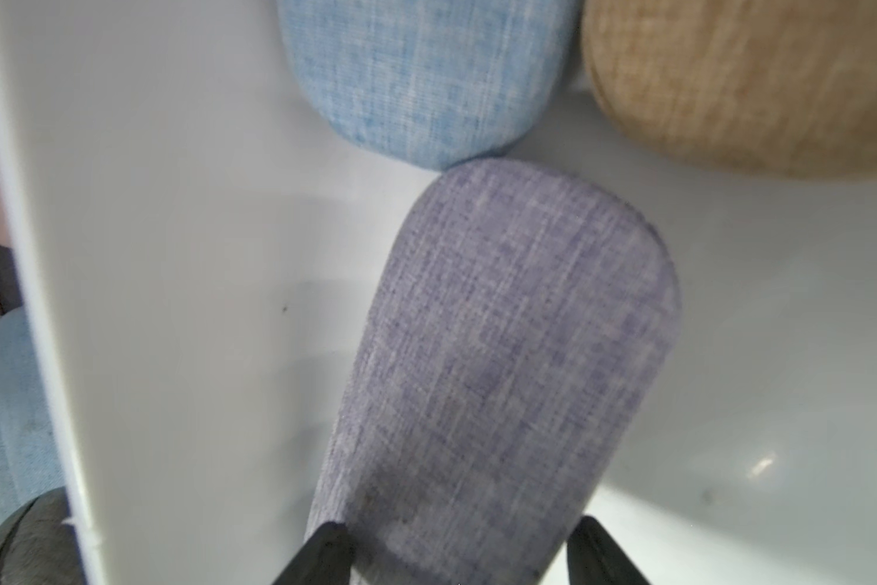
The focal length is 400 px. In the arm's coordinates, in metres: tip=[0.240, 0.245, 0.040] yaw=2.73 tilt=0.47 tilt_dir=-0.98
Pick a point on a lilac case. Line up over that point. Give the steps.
Lilac case: pixel (504, 358)
Where the gripper would land: (461, 537)
Gap right in the picture ≈ 0.012 m
Gap up in the picture ≈ 0.047 m
Picture right, in the arm's axes = (cos(yaw), sin(yaw)) = (cos(2.73), sin(2.73)) = (-0.916, 0.400)
Picture up, in the arm's axes = (-sin(yaw), cos(yaw)) = (-0.400, -0.916)
Move = gap right × picture right + gap up × picture up = 0.012 × (-0.916, 0.400) + 0.047 × (-0.400, -0.916) = (-0.030, -0.038) m
New position = tip + move = (0.240, 0.245) + (-0.030, -0.038) = (0.210, 0.207) m
Length of the move = √((-0.030)² + (-0.038)²) = 0.048 m
Lined up before moving (within 0.02 m)? 0.048 ≥ 0.02, so no
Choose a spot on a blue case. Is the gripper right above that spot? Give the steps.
Blue case: pixel (424, 57)
Where the gripper would land: (461, 537)
Gap right in the picture ≈ -0.004 m
Gap up in the picture ≈ 0.095 m
Picture right, in the arm's axes = (cos(yaw), sin(yaw)) = (cos(2.73), sin(2.73)) = (-0.916, 0.400)
Picture up, in the arm's axes = (-sin(yaw), cos(yaw)) = (-0.400, -0.916)
Move = gap right × picture right + gap up × picture up = -0.004 × (-0.916, 0.400) + 0.095 × (-0.400, -0.916) = (-0.034, -0.089) m
New position = tip + move = (0.240, 0.245) + (-0.034, -0.089) = (0.206, 0.156) m
Length of the move = √((-0.034)² + (-0.089)²) = 0.095 m
Lined up (within 0.02 m)? 0.095 ≥ 0.02, so no
